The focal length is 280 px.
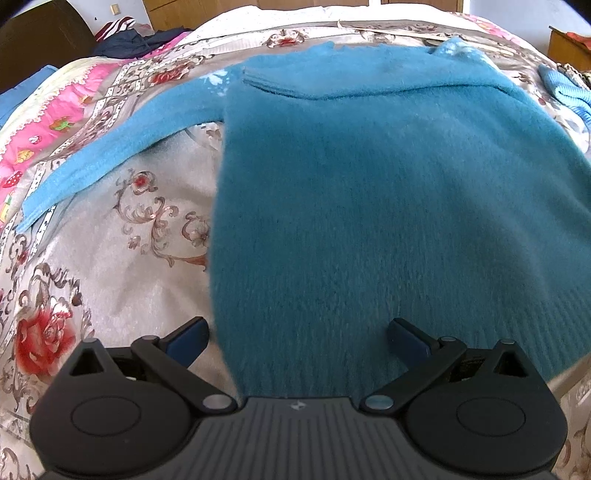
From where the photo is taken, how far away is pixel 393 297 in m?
0.130

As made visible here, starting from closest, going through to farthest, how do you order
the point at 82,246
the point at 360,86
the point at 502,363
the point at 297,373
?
the point at 502,363 < the point at 297,373 < the point at 82,246 < the point at 360,86

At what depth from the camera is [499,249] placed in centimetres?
12.9

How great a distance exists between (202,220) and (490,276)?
0.186 meters

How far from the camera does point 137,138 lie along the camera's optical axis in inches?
8.92

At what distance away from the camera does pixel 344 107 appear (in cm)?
22.0

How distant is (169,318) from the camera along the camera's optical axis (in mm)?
147

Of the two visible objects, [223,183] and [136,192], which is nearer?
[223,183]

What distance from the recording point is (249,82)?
242 millimetres

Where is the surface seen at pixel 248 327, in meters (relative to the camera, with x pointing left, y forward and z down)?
(0.024, 0.128, 0.035)

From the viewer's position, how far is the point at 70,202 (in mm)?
225

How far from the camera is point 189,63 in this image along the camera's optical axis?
448 millimetres

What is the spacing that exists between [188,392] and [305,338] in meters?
0.072

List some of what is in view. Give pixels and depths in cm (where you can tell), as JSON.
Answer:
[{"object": "pink quilt", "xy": [48, 126]}, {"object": "floral bedspread", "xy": [147, 221], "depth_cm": 18.8}, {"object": "fuzzy teal sweater", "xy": [368, 192], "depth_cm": 16.6}]

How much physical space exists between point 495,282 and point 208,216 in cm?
18.6

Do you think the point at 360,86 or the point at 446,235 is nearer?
the point at 446,235

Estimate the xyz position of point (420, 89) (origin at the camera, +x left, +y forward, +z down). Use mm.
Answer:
(-133, 237, -180)

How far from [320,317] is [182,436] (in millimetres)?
92
